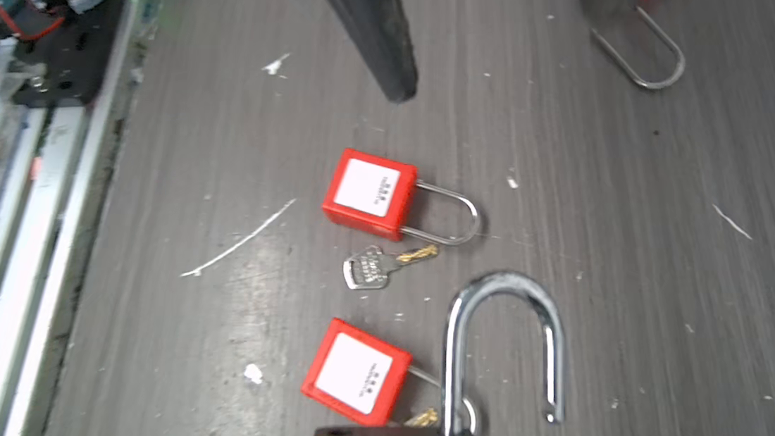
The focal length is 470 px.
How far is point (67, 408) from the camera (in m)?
0.268
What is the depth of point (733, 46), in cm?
29.2
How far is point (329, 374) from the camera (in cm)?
23.6
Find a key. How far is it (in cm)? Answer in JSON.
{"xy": [370, 268], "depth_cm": 27.2}
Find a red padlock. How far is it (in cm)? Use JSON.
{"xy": [370, 194], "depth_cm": 26.6}
